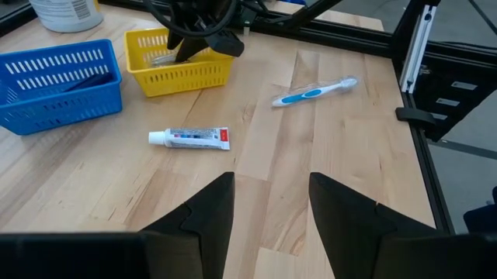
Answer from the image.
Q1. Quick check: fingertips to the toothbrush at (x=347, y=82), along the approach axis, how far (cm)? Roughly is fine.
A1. That'd be 34 cm.

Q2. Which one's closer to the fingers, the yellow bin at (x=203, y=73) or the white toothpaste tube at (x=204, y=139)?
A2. The closer one is the white toothpaste tube.

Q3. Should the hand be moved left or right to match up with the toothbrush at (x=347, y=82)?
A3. Right, that's it.

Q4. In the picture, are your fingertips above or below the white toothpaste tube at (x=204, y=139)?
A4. The fingertips appear below the white toothpaste tube at (x=204, y=139) in the picture.

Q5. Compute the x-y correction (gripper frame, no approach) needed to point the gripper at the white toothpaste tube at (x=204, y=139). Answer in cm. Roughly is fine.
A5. Move the gripper 7 cm to the left and 5 cm down.

